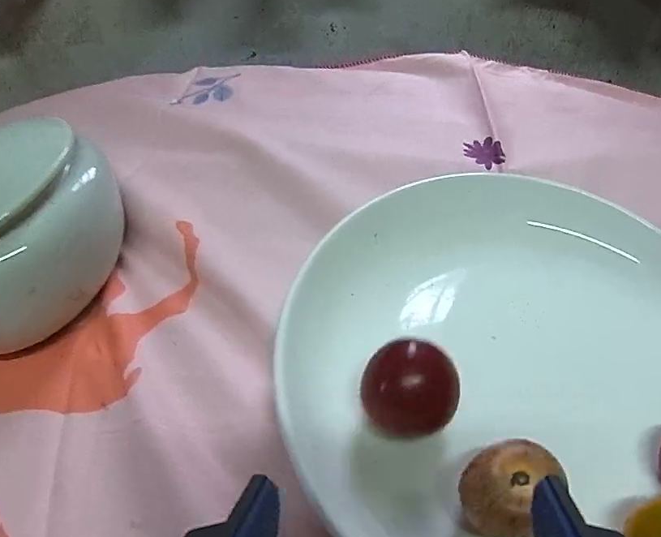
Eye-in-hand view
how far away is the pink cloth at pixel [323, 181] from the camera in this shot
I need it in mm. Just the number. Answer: 304
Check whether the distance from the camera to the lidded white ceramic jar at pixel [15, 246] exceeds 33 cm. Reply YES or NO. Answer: NO.
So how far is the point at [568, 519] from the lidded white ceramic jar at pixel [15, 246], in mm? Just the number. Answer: 241
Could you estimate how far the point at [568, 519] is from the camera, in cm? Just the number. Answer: 8.4
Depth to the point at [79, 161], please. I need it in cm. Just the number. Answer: 24.0
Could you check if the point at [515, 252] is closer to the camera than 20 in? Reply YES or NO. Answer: YES.
